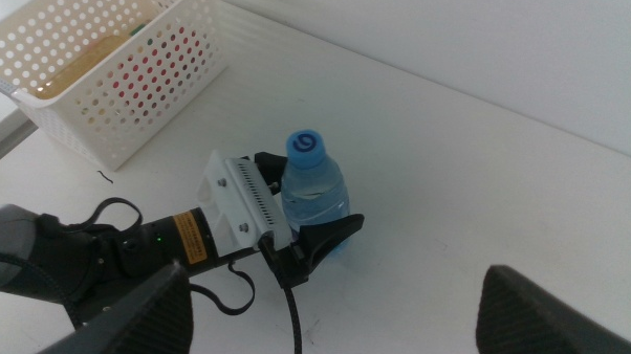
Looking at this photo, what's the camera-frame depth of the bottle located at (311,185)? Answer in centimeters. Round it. 40cm
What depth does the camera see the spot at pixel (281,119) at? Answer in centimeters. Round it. 63cm
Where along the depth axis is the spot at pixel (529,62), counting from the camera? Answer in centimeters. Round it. 56cm
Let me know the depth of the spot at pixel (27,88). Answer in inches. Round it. 24in
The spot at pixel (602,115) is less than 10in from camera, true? No
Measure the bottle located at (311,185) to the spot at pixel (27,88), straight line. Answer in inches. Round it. 18in
